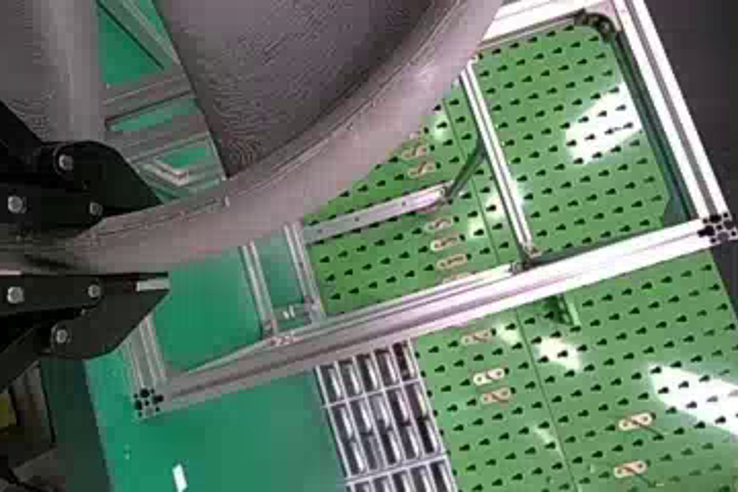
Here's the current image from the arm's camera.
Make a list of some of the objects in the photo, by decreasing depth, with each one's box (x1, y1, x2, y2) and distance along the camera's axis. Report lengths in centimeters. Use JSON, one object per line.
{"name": "green perforated panel", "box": [308, 88, 517, 314], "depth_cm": 114.4}
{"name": "green perforated panel", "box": [476, 25, 670, 252], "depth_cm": 113.7}
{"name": "aluminum profile frame", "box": [303, 184, 449, 244], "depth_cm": 111.8}
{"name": "aluminum profile frame", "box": [240, 242, 279, 338], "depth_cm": 72.0}
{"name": "aluminum profile frame", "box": [461, 59, 537, 258], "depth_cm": 68.9}
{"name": "aluminum profile frame", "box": [107, 113, 209, 164], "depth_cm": 35.1}
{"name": "aluminum profile frame", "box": [105, 66, 193, 127], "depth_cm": 34.6}
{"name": "aluminum profile frame", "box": [123, 316, 174, 392], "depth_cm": 32.6}
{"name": "aluminum profile frame", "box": [152, 0, 738, 412], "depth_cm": 30.4}

